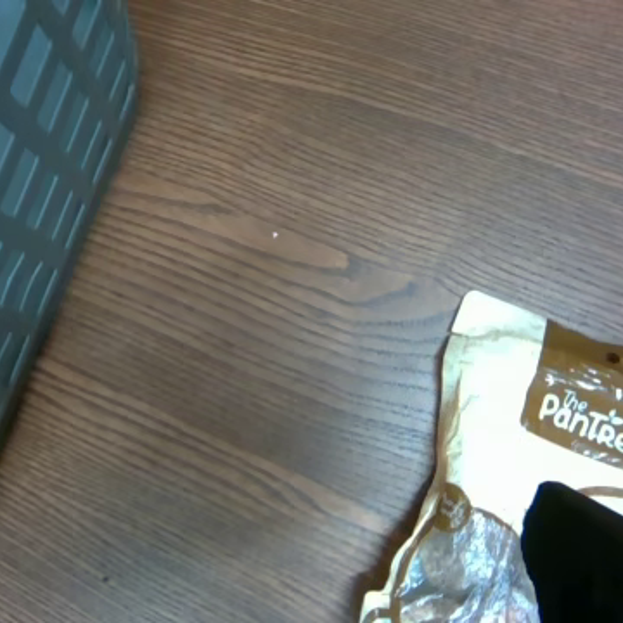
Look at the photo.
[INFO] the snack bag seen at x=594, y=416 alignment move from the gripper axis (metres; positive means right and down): [0.17, 0.09]
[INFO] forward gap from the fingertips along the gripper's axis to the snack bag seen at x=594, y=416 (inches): 6
